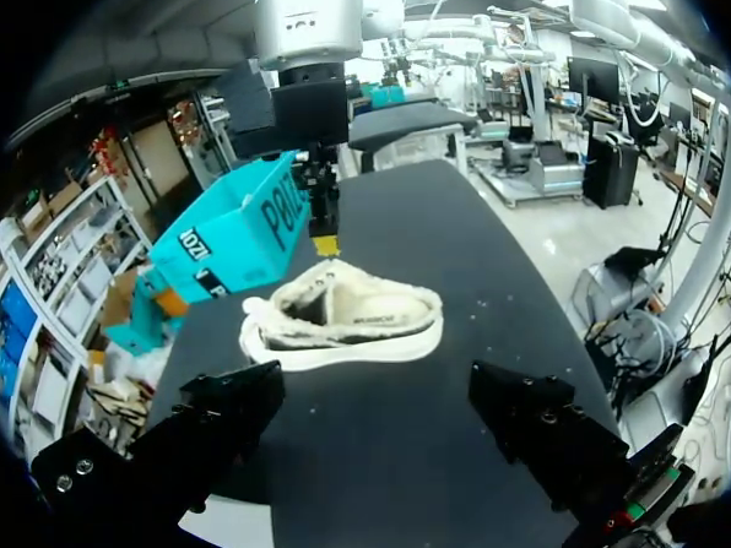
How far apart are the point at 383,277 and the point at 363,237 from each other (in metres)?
0.12

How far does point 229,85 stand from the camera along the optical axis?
118.1 cm

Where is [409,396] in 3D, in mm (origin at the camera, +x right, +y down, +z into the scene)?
(45, 130, 250)

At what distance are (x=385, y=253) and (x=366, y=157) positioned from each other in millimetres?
1039

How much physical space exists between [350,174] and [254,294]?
1.18 metres

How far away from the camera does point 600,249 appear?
113.3 centimetres

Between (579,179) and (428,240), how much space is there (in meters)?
2.00

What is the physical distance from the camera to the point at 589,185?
1.42 metres

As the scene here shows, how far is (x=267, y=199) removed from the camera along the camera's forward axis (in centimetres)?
44.4

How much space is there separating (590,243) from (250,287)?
1.83 meters

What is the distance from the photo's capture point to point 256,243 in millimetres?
402

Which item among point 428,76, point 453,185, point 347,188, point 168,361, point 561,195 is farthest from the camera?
point 428,76

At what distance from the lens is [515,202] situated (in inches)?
64.16

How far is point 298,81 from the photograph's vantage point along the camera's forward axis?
6.52 inches

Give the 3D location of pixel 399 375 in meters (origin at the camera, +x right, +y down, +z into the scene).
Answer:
(0.037, 0.113, 0.271)

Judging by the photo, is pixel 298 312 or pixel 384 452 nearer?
pixel 384 452

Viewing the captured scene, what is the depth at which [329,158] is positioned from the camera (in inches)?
8.28

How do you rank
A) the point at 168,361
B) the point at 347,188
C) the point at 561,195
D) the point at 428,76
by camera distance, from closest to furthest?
the point at 168,361 < the point at 347,188 < the point at 561,195 < the point at 428,76

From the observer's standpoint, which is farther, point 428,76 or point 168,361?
point 428,76

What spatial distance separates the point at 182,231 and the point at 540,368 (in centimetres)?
73.7

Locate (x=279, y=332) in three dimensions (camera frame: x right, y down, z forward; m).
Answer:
(-0.098, 0.066, 0.276)

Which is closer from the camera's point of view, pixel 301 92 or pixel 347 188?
pixel 301 92

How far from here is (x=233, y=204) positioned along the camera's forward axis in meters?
0.73
